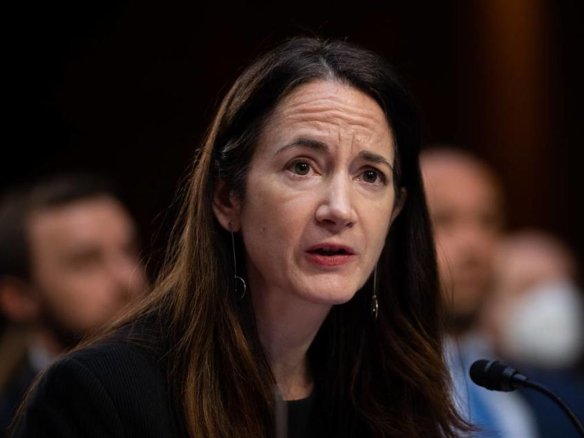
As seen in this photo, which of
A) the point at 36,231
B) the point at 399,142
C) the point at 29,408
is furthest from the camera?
the point at 36,231

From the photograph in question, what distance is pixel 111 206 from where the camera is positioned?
27.5ft

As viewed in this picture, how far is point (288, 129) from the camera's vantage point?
4.89 meters

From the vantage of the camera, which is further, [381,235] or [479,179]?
[479,179]

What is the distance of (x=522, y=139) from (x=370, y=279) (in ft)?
32.2

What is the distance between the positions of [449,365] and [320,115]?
117cm

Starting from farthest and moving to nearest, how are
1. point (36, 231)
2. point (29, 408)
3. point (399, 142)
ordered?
point (36, 231) > point (399, 142) > point (29, 408)

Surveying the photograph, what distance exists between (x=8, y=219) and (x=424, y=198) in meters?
3.12

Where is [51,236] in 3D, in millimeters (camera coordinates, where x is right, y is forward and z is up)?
(-913, 8135, -66)

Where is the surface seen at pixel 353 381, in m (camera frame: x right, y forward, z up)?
(0.15, 5.38, -0.41)

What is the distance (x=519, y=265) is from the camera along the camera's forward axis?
1250 cm

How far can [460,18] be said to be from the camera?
1453cm

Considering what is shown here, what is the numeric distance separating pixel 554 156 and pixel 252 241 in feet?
35.0

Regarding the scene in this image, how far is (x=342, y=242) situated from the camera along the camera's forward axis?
4.79 metres

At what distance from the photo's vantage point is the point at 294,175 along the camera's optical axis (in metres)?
4.82

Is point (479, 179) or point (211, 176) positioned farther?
point (479, 179)

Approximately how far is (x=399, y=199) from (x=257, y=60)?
563 mm

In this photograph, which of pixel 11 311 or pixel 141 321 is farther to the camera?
pixel 11 311

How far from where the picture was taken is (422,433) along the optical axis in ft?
17.3

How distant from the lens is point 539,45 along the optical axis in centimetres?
1507

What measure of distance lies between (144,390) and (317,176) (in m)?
0.66

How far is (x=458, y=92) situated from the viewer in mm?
14739

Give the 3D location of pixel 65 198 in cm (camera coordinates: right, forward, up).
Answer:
(-87, 829, 8)
